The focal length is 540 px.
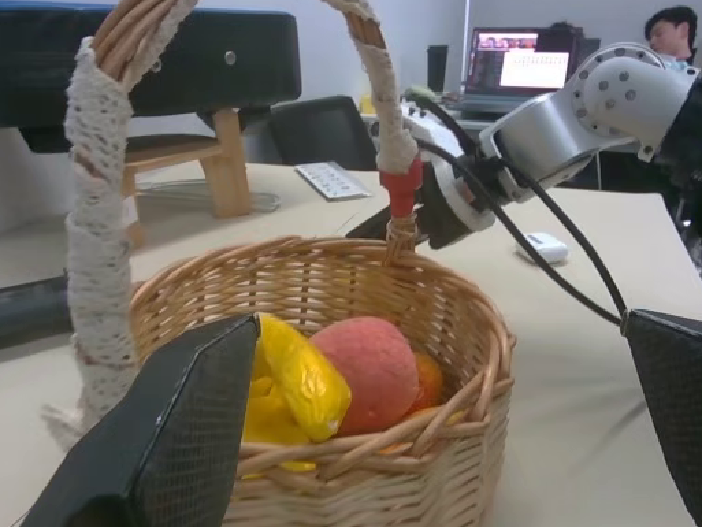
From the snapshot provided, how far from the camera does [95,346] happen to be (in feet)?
0.560

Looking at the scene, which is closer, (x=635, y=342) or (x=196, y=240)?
(x=635, y=342)

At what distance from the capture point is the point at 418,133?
0.360m

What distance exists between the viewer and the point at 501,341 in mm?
237

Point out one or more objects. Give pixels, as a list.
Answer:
- small white case (545, 248)

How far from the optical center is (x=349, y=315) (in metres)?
0.362

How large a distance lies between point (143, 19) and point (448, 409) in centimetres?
16.3

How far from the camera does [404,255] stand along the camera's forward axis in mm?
333

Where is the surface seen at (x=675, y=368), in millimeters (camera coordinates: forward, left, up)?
(82, -52, -17)

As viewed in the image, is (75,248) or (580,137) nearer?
(75,248)

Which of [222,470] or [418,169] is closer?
[222,470]

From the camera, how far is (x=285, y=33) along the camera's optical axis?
703 mm

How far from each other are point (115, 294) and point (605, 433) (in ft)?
0.944

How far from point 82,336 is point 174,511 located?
0.122 m

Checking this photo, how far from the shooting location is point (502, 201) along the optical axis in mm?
375

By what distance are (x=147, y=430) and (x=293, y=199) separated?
724 mm

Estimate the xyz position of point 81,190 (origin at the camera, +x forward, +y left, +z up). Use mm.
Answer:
(162, 79, 21)

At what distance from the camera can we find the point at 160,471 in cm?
6.1
